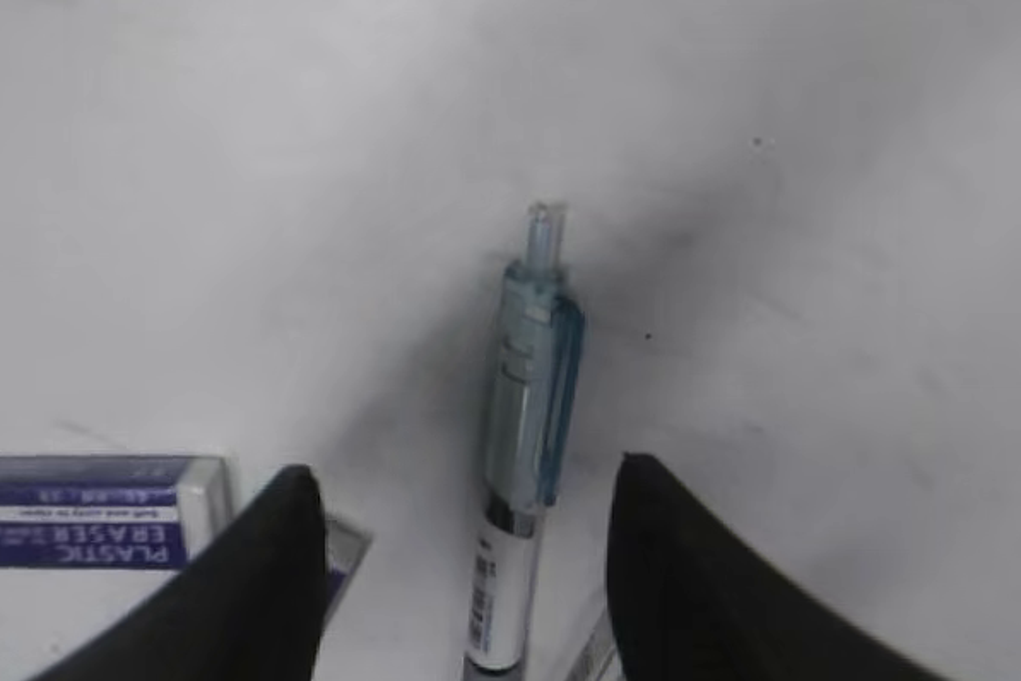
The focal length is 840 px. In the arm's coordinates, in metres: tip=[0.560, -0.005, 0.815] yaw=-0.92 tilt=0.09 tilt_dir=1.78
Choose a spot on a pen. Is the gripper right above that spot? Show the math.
Pen: at (517, 418)
Going straight down, the gripper lands at: (482, 418)
Error right in the picture ≈ 0.007 m
Error up in the picture ≈ 0.001 m
Picture right, in the arm's axes = (cos(yaw), sin(yaw)) = (cos(-0.92), sin(-0.92)) = (0.606, -0.796)
Picture up, in the arm's axes = (-sin(yaw), cos(yaw)) = (0.796, 0.606)
Move = error right · picture right + error up · picture up = 0.007 · (0.606, -0.796) + 0.001 · (0.796, 0.606) = (0.005, -0.005) m
New position = tip + move = (0.560, -0.005) + (0.005, -0.005) = (0.565, -0.010) m
Distance to move = √(0.005² + (-0.005)²) = 0.007 m
Lined up (within 0.02 m)? 0.007 < 0.02, so yes
